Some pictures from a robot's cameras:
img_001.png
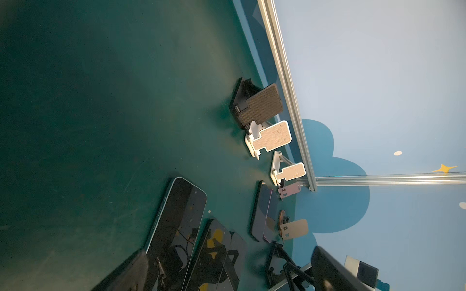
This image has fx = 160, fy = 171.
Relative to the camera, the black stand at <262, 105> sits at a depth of 34cm.
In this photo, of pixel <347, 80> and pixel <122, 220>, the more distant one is pixel <347, 80>.
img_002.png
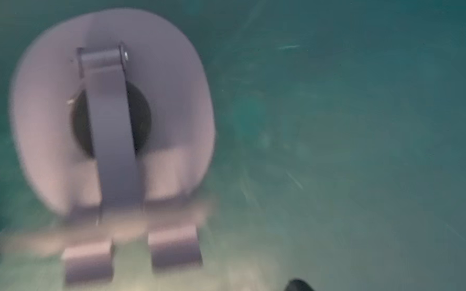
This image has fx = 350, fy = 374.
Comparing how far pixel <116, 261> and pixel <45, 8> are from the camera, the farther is pixel <116, 261>.
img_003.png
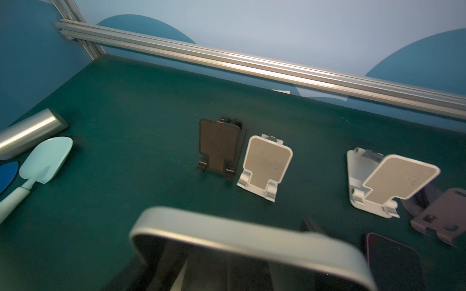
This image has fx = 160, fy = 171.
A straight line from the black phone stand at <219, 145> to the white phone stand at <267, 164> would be 8cm long.
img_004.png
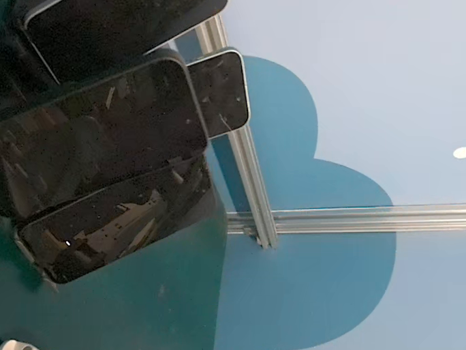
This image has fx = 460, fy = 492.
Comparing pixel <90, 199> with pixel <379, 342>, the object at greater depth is pixel <379, 342>.
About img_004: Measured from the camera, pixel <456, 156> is 86cm away.
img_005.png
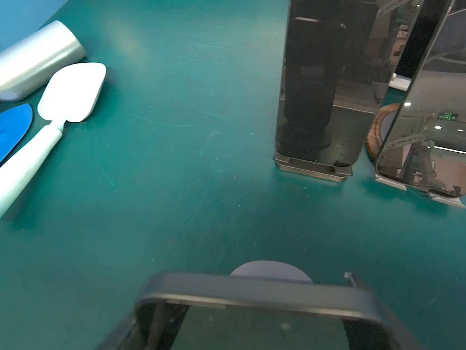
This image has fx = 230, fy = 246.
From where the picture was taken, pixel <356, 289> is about 7cm away.
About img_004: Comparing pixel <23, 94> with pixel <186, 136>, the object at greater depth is pixel <23, 94>.
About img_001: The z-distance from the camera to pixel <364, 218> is 74cm.
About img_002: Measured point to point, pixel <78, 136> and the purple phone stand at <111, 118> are 2cm apart.
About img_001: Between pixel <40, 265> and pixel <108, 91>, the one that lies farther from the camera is pixel <108, 91>.
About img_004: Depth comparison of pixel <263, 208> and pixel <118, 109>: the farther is pixel <263, 208>.
